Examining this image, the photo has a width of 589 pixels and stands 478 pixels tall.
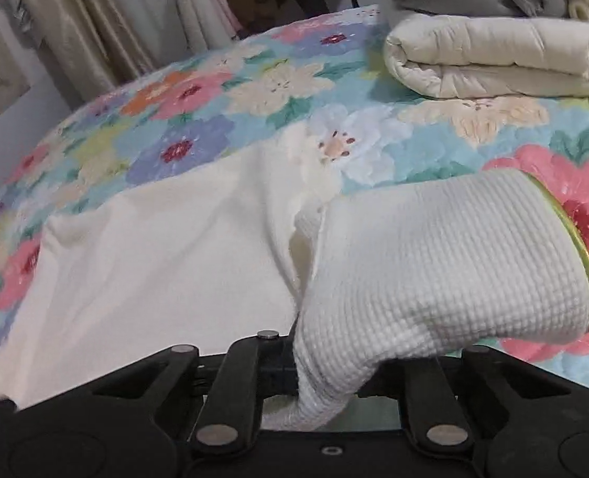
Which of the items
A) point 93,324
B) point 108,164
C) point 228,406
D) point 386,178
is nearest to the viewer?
point 228,406

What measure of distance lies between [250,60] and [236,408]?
2.243 feet

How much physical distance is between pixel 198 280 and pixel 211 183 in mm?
101

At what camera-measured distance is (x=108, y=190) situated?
47.5 centimetres

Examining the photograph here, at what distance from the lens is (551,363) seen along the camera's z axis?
0.159 meters

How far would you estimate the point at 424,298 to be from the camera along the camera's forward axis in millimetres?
83

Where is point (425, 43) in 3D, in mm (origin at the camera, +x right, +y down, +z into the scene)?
(122, -188, 324)

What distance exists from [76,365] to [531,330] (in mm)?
257

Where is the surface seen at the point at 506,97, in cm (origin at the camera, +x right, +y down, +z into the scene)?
(19.9, -13.5, 31.4)

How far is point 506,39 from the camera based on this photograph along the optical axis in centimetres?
28.0

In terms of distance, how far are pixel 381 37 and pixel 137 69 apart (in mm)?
1177

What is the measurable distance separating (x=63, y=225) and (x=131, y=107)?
501 millimetres

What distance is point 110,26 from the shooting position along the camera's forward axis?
1.244 metres

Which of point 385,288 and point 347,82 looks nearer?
point 385,288

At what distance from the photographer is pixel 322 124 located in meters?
0.393

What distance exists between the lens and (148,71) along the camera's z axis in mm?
1418

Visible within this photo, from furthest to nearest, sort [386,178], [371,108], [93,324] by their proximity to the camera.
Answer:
[371,108] → [386,178] → [93,324]

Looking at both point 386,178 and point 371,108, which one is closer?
point 386,178

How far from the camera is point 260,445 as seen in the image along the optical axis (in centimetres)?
5.7

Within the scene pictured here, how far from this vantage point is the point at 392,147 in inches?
12.47

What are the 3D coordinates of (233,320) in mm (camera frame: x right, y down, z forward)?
(-33, 43, 204)

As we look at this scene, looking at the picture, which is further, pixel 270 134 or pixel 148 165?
pixel 148 165

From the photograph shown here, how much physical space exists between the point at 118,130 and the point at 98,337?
551mm
